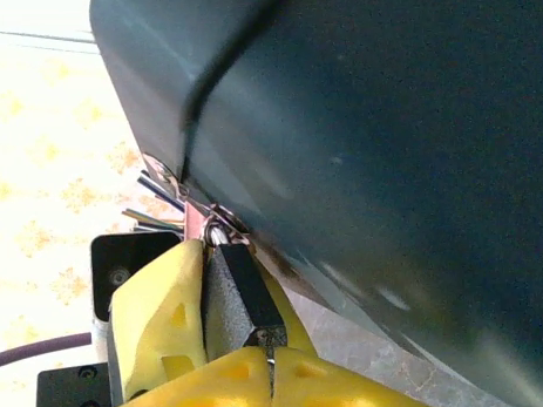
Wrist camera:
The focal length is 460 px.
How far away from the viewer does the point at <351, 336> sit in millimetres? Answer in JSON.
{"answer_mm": 325}

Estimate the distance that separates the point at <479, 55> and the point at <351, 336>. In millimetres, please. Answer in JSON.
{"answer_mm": 280}

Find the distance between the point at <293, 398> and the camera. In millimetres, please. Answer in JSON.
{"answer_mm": 71}

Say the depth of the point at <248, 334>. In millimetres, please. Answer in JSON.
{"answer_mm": 104}

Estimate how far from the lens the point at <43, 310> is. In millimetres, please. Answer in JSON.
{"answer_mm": 684}

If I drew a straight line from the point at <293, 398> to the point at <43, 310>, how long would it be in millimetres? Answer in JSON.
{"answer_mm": 714}

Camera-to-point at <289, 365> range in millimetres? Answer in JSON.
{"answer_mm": 82}

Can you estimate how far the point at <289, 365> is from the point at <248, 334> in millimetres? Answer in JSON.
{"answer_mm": 24}

